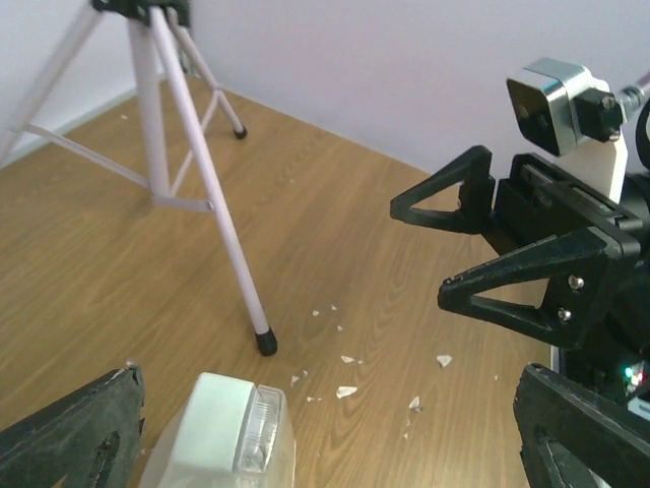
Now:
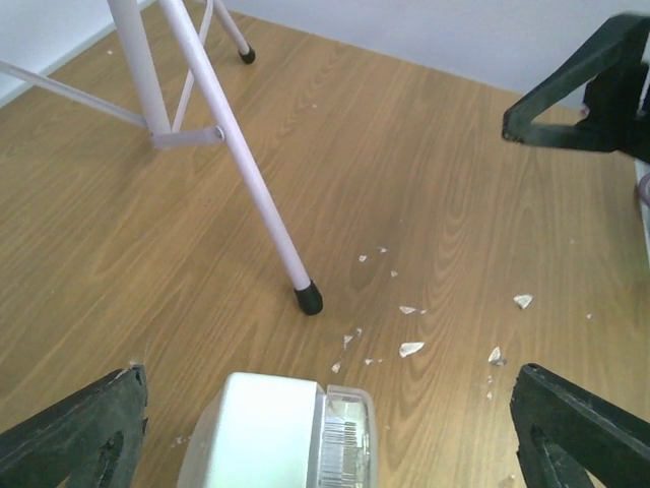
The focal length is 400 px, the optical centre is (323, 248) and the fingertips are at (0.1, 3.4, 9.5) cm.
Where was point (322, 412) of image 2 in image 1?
[253, 400]
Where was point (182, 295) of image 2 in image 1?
[160, 329]
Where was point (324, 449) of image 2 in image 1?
[251, 421]
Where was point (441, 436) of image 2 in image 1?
[361, 466]
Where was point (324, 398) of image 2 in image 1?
[256, 392]
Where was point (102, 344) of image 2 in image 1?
[86, 365]
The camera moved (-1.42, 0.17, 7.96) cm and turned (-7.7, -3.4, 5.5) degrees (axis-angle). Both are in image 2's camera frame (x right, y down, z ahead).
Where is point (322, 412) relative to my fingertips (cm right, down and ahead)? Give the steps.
In image 1: (253, 400)
Lens distortion: small
Corrected for the turn = (253, 400) rotated by (7.7, 3.4, -5.5) degrees = (291, 345)
Disparity in y = 345 − 412 = -67 px
Pixels from centre = 345 − 248 = 97 px
Depth = (focal length × move down − pixels from centre × move ahead) ÷ disparity = (400 × 0.17 − 97 × 7.96) ÷ (-67) = (68 − 772.12) ÷ (-67) = -704.12 ÷ (-67) = 10.5 cm
Right of the camera = (x − centre x) × depth ÷ focal length = (322 − 323) × 10.5 ÷ 400 = 0.0 cm
Down from the camera = (y − centre y) × depth ÷ focal length = (412 − 248) × 10.5 ÷ 400 = 4.3 cm
Offset = (right, down, depth) − fingertips = (0.0, 4.3, 10.5) − (0.1, 3.4, 9.5) = (-0.1, 0.9, 1.0) cm
Between the fingers? maybe
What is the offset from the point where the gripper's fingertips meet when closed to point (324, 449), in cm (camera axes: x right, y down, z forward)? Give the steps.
In image 1: (251, 421)
Lens distortion: small
Corrected for the turn = (251, 421) rotated by (7.7, 3.4, -5.5) degrees = (292, 364)
Disparity in y = 364 − 449 = -85 px
Pixels from centre = 364 − 248 = 116 px
Depth = (focal length × move down − pixels from centre × move ahead) ÷ disparity = (400 × 0.17 − 116 × 7.96) ÷ (-85) = (68 − 923.36) ÷ (-85) = -855.36 ÷ (-85) = 10.1 cm
Right of the camera = (x − centre x) × depth ÷ focal length = (324 − 323) × 10.1 ÷ 400 = 0.0 cm
Down from the camera = (y − centre y) × depth ÷ focal length = (449 − 248) × 10.1 ÷ 400 = 5.1 cm
Offset = (right, down, depth) − fingertips = (0.0, 5.1, 10.1) − (0.1, 3.4, 9.5) = (-0.1, 1.7, 0.6) cm
Between the fingers? maybe
